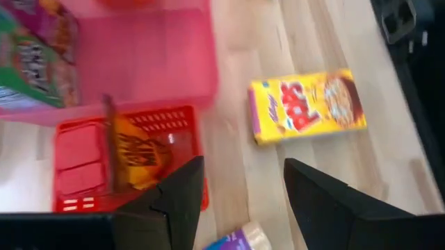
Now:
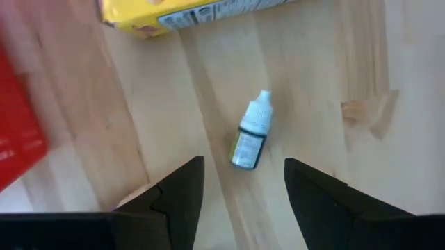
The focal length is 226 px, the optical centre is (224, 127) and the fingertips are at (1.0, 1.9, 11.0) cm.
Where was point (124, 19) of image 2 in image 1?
[268, 138]
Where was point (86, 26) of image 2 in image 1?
[233, 137]
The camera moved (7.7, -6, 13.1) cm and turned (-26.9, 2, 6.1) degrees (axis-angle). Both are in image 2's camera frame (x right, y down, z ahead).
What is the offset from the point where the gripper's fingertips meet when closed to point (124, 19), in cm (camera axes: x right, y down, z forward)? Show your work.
Match in image 1: (268, 138)
Lens distortion: small
Without the rotation = (268, 138) rotated by (26.9, -2, -6.1) degrees = (259, 21)
Shift in x = 259 - 124 = 135 px
Pixels from centre = 259 - 224 = 35 px
Depth = (focal length * move right - pixels from centre * move ahead) / shift = (226 * 7.7 - 35 * 13.1) / 135 = (1740.2 - 458.5) / 135 = 1281.7 / 135 = 9.5 cm
Right of the camera = (x - centre x) * depth / focal length = (124 - 224) * 9.5 / 226 = -4.2 cm
Down from the camera = (y - centre y) * depth / focal length = (19 - 127) * 9.5 / 226 = -4.5 cm
Offset = (right, down, depth) - fingertips = (-4.2, -4.5, 9.5) - (1.0, 1.9, 11.0) = (-5.2, -6.4, -1.5) cm
Between the fingers? no
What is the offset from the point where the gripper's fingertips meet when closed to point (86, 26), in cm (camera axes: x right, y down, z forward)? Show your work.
Match in image 1: (233, 137)
Lens distortion: small
Without the rotation = (233, 137) rotated by (26.9, -2, -6.1) degrees = (220, 24)
Shift in x = 220 - 86 = 134 px
Pixels from centre = 220 - 224 = -4 px
Depth = (focal length * move right - pixels from centre * move ahead) / shift = (226 * 7.7 - (-4) * 13.1) / 134 = (1740.2 - (-52.4)) / 134 = 1792.6 / 134 = 13.4 cm
Right of the camera: about -8.3 cm
Down from the camera: about -6.1 cm
Offset = (right, down, depth) - fingertips = (-8.3, -6.1, 13.4) - (1.0, 1.9, 11.0) = (-9.3, -8.0, 2.4) cm
Between the fingers? no
